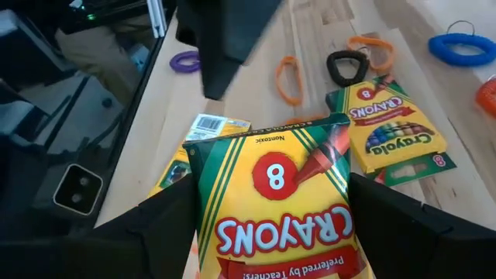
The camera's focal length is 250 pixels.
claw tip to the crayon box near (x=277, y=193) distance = 0.6 inches.
